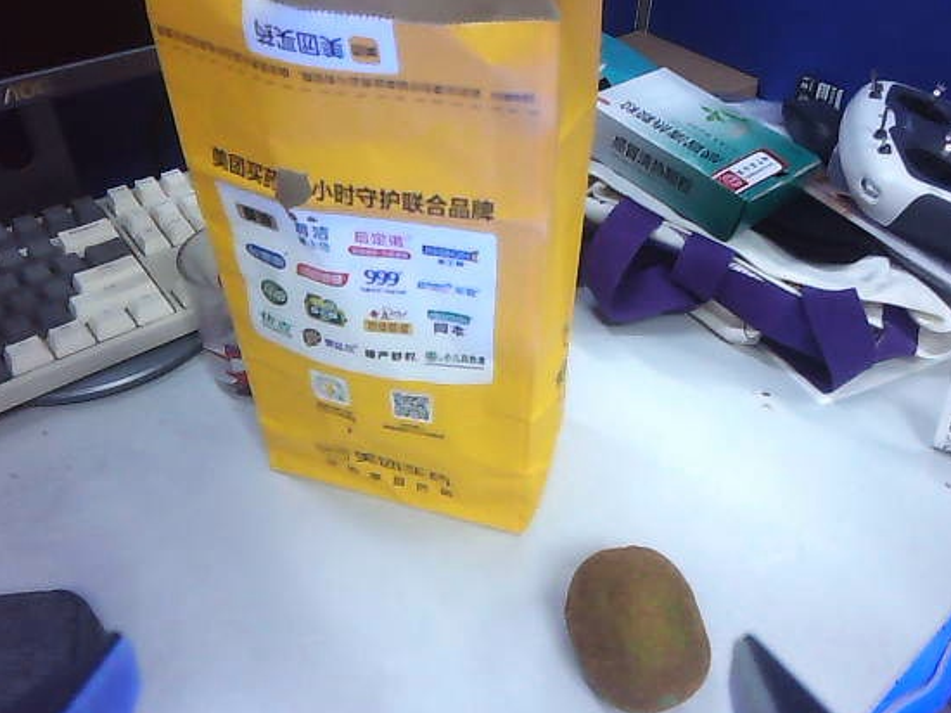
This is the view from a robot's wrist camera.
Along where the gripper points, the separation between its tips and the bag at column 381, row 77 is eight inches.
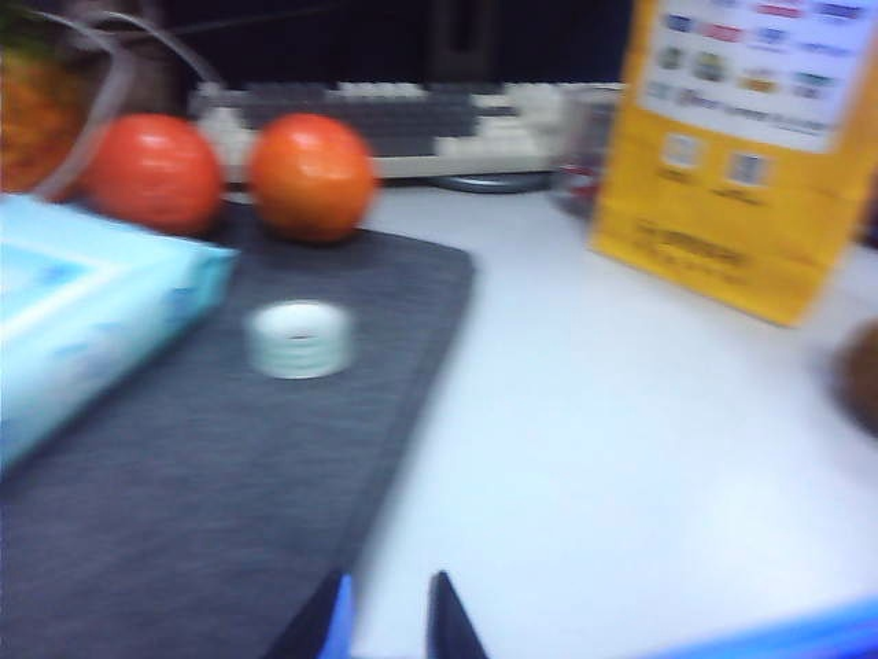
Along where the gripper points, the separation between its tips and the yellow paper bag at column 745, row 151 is twelve inches.
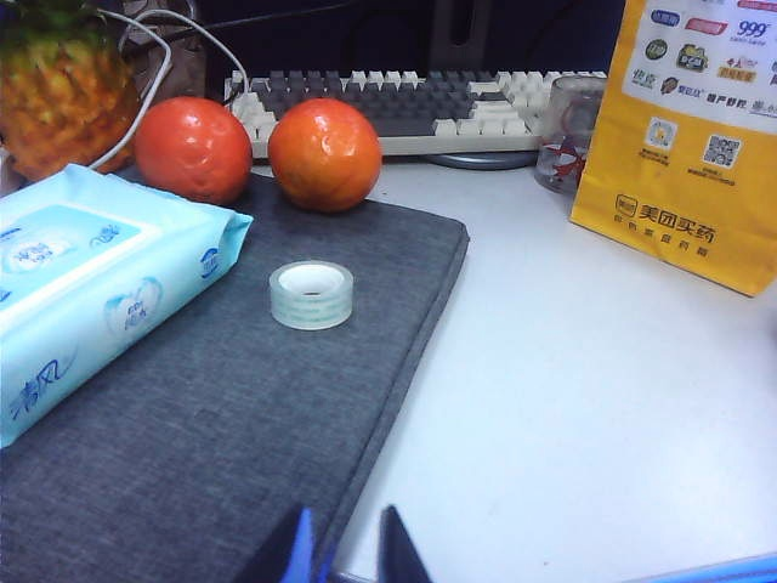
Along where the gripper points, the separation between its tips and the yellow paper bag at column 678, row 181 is thirteen inches.
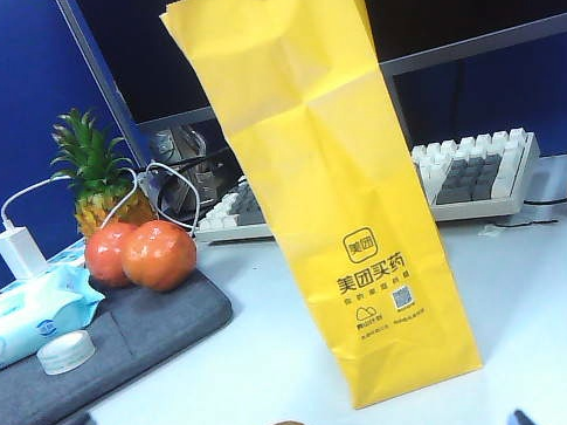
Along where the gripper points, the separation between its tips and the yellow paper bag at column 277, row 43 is nine inches.
